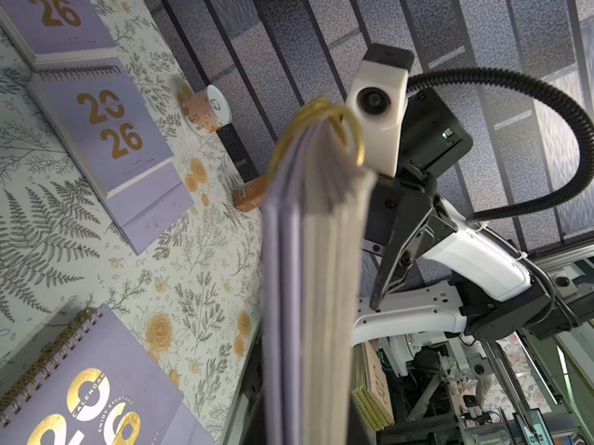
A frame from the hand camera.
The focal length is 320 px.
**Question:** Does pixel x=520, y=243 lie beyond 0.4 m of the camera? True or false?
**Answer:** true

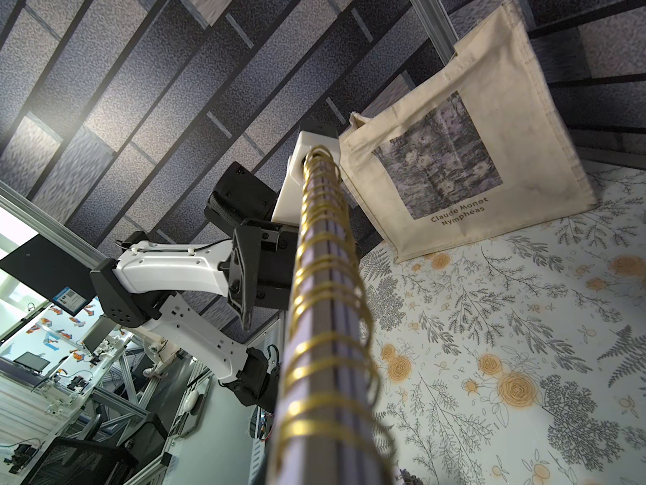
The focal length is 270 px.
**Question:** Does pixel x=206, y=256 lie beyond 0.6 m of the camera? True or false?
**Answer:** false

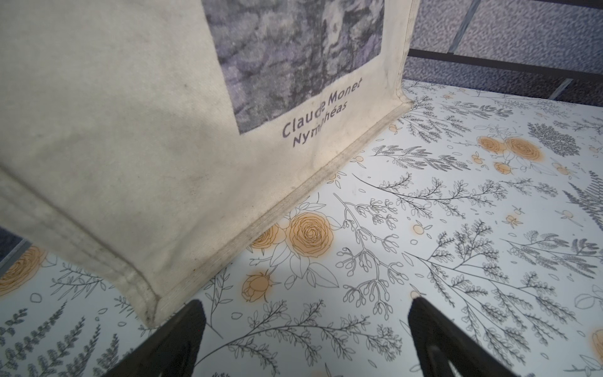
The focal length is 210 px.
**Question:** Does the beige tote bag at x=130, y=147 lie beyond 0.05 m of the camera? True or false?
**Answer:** true

